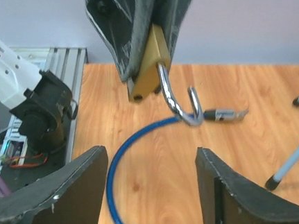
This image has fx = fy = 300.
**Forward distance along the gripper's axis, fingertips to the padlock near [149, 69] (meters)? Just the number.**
0.043

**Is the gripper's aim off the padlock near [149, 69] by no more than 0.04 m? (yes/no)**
Yes

